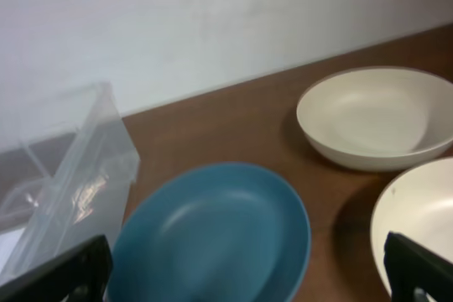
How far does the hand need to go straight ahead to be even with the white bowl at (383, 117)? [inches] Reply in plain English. The gripper's remaining advance to be level with the white bowl at (383, 117) is 12.3 in.
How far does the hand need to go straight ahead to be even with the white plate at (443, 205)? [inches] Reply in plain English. The gripper's remaining advance to be level with the white plate at (443, 205) is 6.1 in.
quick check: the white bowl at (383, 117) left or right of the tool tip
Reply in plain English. The white bowl at (383, 117) lies to the gripper's right.
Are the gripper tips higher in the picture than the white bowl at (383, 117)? No.
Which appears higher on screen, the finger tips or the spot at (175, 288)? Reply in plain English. The finger tips are higher in the shot.
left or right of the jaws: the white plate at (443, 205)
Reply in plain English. In the photo, the white plate at (443, 205) is found to the right of the gripper.
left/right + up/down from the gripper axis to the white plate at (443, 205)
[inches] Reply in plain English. The sideways and vertical offset from the gripper's axis to the white plate at (443, 205) is 8.0 in right and 3.6 in down.
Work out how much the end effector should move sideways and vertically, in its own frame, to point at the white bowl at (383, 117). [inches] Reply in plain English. To line the gripper up with the white bowl at (383, 117) in its own frame, it should move 8.2 in right and 2.0 in down.
